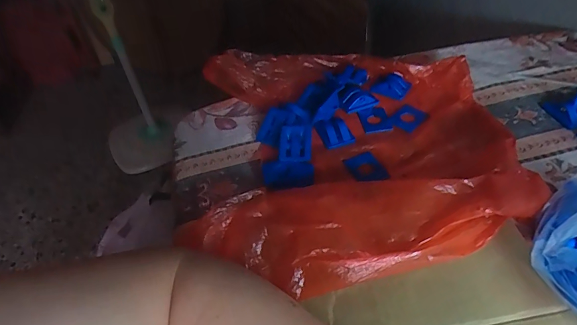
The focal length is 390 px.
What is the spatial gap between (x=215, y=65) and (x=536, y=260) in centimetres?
40.8

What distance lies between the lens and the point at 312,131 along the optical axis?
44.5 cm

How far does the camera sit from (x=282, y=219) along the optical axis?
341mm

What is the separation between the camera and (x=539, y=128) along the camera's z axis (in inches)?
16.87

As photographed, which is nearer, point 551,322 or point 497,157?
point 551,322

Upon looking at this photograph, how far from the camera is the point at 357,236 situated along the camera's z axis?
1.030 feet

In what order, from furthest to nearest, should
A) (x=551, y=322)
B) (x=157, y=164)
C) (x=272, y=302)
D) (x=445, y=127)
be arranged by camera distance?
1. (x=157, y=164)
2. (x=445, y=127)
3. (x=551, y=322)
4. (x=272, y=302)

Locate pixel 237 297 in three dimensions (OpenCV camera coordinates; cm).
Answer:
(-3.2, 8.6, 24.6)

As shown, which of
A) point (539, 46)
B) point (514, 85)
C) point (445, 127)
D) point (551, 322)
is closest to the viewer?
point (551, 322)

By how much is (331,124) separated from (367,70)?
0.121m

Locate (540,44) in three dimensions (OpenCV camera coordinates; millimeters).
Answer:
(365, -170, 557)

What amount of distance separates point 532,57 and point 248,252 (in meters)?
0.484

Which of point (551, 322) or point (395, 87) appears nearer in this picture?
point (551, 322)

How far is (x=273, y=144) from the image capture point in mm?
449

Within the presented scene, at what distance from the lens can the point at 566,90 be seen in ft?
1.559

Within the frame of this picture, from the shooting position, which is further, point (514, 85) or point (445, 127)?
point (514, 85)

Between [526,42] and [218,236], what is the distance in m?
0.530

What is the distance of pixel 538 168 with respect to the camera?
386 mm

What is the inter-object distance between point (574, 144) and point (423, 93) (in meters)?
0.169

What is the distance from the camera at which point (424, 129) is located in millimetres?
443

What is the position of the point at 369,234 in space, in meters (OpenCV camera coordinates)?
(0.066, 0.059, 0.315)

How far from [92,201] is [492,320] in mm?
1613

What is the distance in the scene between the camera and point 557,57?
530mm
